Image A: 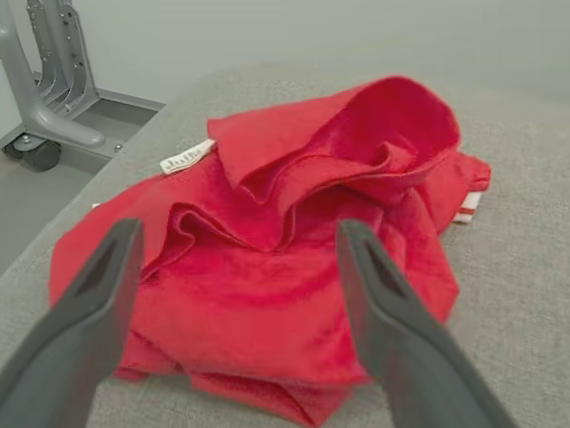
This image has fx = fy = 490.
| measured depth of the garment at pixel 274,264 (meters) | 0.173 |
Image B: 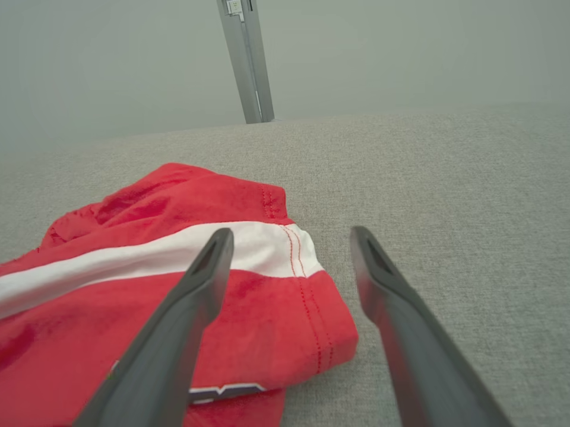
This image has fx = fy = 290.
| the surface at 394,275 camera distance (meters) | 0.083 |
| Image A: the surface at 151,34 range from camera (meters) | 0.707 |
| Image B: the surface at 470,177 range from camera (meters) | 0.233 |
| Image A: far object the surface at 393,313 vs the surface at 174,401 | surface at 174,401 |
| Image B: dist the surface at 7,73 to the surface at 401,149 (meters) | 0.874 |
